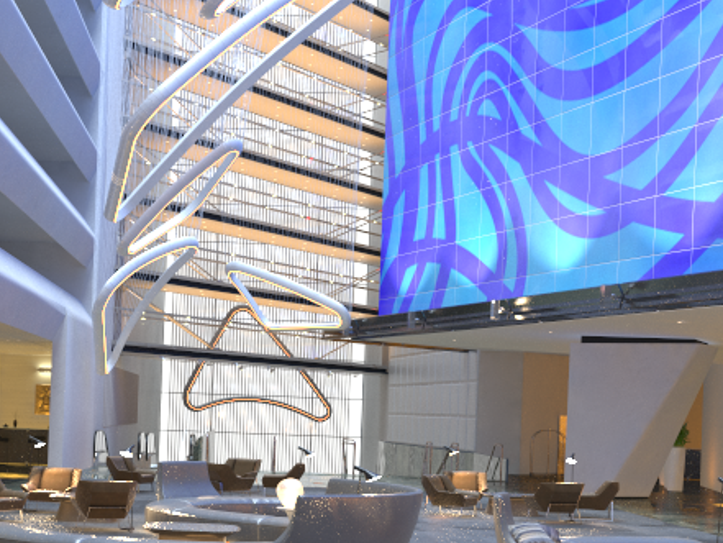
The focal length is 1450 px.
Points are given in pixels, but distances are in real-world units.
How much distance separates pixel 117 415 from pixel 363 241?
16.6 meters

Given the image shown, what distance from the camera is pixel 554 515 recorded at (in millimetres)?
29196

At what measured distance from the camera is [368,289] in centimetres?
6399

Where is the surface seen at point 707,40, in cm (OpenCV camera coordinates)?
(696, -464, 3131)

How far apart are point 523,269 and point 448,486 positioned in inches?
420

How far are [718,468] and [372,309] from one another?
22.9 metres

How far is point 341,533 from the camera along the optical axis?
1574 centimetres

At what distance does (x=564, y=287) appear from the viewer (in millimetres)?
35830

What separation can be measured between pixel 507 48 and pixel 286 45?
8.68 meters

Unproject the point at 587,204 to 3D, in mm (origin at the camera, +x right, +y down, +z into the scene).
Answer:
(5224, -1520, 35176)

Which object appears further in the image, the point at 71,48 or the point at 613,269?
the point at 71,48

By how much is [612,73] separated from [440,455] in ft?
77.9

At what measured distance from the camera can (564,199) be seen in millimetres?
36171

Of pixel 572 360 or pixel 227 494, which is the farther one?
pixel 572 360

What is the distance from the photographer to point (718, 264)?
1190 inches

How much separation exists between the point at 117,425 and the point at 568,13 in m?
23.2

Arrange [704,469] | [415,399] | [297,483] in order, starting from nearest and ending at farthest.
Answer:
[297,483] → [704,469] → [415,399]

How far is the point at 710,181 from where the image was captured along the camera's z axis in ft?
101

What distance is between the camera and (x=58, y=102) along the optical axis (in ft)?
113

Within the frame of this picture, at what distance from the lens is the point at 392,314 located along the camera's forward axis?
136 feet

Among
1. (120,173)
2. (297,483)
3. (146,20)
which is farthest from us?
(146,20)

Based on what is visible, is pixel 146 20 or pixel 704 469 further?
pixel 146 20

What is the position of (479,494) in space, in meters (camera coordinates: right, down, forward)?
(2.25, 4.27, 28.02)
